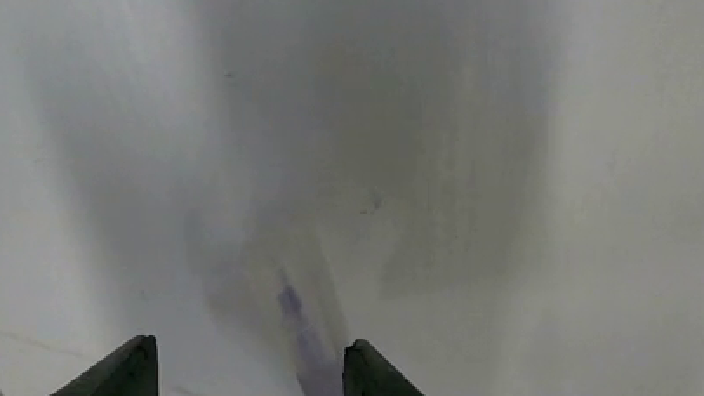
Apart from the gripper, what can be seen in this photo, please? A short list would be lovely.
A purplish pen-like object, a pale surface, shadows
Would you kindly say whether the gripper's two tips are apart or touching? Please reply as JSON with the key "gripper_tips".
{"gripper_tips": "apart"}
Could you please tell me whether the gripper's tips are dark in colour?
Yes, the gripper's tips are dark.
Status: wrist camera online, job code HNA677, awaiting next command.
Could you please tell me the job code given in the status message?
HNA677
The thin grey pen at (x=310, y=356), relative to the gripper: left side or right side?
right
